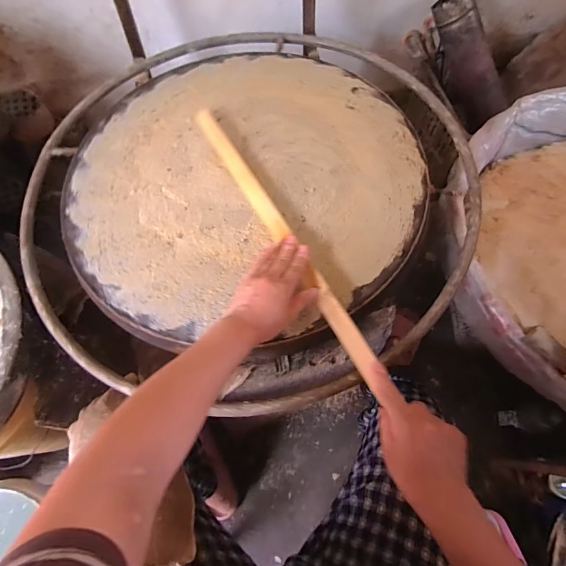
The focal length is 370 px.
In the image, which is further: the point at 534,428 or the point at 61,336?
the point at 534,428

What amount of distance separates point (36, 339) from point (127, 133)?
1.440ft

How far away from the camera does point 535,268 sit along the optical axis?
0.82 meters

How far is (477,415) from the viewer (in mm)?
1025

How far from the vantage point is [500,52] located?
1264mm

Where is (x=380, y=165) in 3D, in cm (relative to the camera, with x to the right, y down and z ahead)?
(17.2, -20.8, 65.6)

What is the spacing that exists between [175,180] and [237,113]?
0.629 feet

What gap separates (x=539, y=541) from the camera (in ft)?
2.59

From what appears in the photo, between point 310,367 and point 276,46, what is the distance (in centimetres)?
71.1

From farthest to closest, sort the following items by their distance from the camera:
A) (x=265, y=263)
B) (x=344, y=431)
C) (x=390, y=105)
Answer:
(x=344, y=431)
(x=390, y=105)
(x=265, y=263)

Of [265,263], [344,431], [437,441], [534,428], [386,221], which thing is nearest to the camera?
[437,441]

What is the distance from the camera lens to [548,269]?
2.674 ft

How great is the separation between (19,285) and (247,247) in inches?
15.05

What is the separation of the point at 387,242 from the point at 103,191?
506 mm

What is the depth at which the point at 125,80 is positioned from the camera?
2.755ft

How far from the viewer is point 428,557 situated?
1.563 feet

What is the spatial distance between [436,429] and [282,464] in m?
0.68

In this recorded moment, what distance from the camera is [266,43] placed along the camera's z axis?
0.84 m

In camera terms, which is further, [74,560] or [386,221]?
[386,221]

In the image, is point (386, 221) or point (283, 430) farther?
point (283, 430)

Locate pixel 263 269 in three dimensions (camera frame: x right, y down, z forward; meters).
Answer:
(-0.028, -0.020, 0.539)

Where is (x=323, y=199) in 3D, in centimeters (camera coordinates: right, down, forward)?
(7.0, -14.4, 63.8)

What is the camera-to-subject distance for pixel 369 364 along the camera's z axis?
484 millimetres
